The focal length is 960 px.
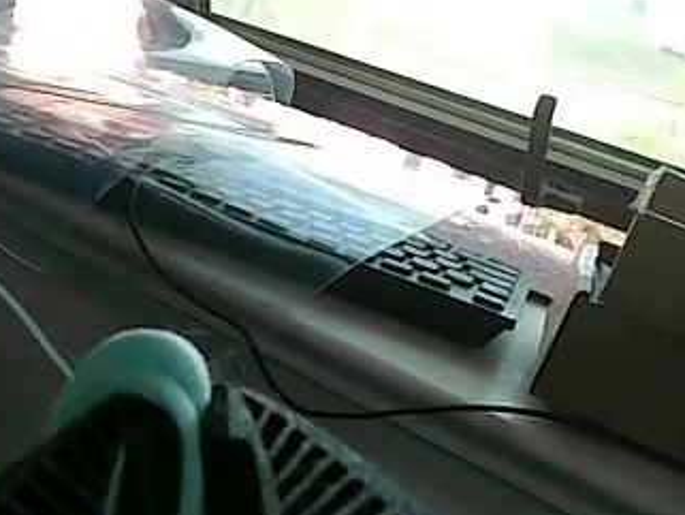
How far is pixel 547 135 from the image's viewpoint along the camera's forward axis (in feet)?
2.611

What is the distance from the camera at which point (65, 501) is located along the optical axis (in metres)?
0.107

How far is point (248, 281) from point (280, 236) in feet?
0.111

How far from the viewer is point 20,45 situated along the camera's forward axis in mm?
621

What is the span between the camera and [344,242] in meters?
0.506

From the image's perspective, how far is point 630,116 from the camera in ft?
2.747

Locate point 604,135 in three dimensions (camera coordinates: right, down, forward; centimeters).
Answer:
(22.5, -10.5, 85.2)

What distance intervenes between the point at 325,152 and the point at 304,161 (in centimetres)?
3.8

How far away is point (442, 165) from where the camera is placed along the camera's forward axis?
0.871 meters

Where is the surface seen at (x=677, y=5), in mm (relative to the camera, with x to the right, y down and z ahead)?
(267, -201, 795)

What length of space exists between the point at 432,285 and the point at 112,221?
17.2 centimetres

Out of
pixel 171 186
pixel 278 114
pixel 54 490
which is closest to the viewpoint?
pixel 54 490

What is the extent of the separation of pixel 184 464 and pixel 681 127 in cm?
76.7

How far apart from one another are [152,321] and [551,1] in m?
0.496

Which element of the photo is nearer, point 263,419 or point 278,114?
point 263,419

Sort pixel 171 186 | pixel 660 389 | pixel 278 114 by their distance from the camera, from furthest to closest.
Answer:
pixel 278 114
pixel 171 186
pixel 660 389

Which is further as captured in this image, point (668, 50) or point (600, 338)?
point (668, 50)

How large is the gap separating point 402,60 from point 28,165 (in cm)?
47.1

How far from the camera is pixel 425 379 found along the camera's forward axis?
1.425ft

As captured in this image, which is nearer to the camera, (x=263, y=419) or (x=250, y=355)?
(x=263, y=419)

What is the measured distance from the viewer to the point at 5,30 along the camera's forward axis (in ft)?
2.075

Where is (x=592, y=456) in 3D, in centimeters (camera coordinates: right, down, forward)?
(10.3, 8.2, 40.7)

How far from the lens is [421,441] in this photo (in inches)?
18.13
